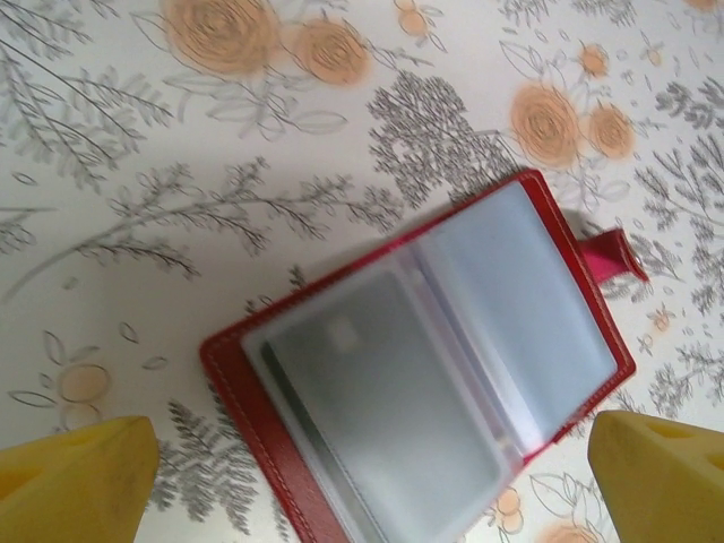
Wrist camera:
Prompt: Check whether the distance from the camera to the spot at pixel (x=692, y=50) exceeds 5 inches. Write 1 for yes and 0 for no.
Response: 1

Prompt: What's the distance from my viewpoint to the spot at pixel (x=317, y=89)? Round it.
Response: I'd say 7 inches.

Prompt: what is distance of the dark card at (x=373, y=396) to the camera
Round it.
Response: It's roughly 6 inches from the lens.

Prompt: Say the depth of the wallet at (x=261, y=420). Round it.
Response: Roughly 5 inches.

